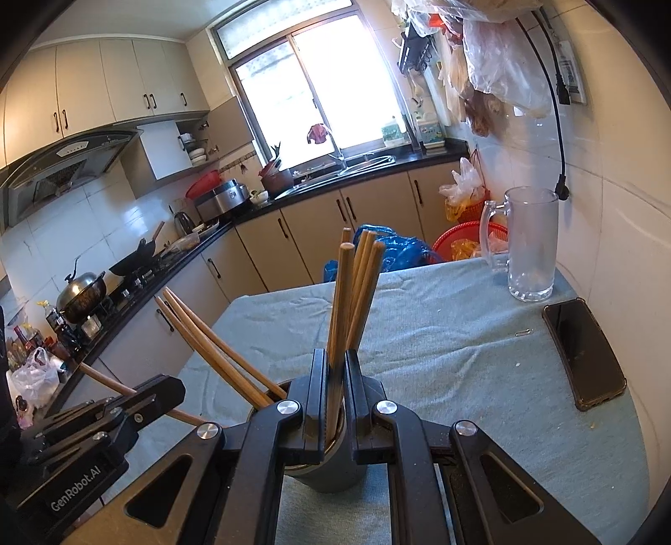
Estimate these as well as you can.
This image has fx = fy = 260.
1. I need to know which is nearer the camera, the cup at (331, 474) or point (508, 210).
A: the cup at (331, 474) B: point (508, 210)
A
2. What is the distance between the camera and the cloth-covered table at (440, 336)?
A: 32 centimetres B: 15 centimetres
A
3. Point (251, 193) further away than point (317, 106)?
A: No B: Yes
B
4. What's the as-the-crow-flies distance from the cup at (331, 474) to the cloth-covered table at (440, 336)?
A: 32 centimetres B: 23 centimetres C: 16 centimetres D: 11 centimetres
B
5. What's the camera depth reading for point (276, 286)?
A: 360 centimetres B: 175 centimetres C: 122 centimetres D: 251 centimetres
B
